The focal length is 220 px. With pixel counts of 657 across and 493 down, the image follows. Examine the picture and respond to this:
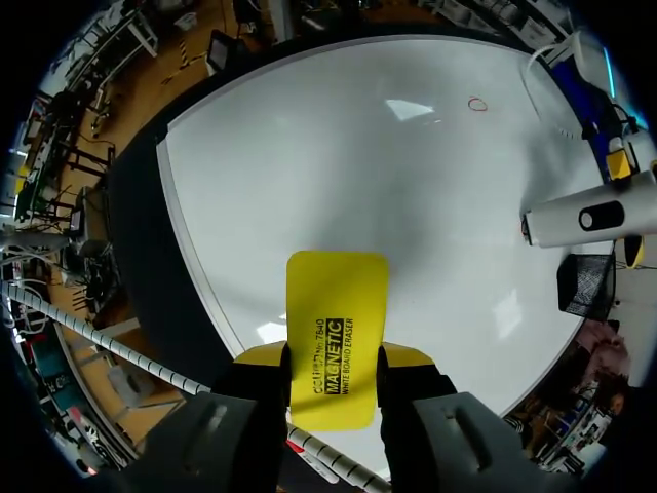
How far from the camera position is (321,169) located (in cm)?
18.0

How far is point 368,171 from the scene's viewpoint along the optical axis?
18.0 centimetres

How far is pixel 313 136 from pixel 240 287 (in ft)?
0.501

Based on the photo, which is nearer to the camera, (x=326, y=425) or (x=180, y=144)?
(x=326, y=425)

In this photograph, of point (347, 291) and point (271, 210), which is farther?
point (271, 210)

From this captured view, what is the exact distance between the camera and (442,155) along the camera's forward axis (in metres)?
0.182

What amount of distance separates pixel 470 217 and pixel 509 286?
0.096 metres

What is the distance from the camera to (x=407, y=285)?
0.181 m

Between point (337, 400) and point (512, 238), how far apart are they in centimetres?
23.7

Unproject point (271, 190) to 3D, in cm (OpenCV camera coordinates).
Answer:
(-5.5, -5.3, 17.9)

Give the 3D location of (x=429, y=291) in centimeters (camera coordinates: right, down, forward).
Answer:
(8.7, 3.6, 18.1)

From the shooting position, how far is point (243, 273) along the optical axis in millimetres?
179

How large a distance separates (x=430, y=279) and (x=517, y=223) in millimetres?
139

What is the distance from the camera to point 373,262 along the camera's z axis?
0.311 ft

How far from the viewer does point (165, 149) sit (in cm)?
17.7

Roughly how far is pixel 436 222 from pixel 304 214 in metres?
0.119

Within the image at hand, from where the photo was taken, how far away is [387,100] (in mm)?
181

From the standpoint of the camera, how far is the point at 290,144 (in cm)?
18.0

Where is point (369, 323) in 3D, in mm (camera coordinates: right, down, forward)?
(16, 32, 93)

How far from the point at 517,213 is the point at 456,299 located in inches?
5.26
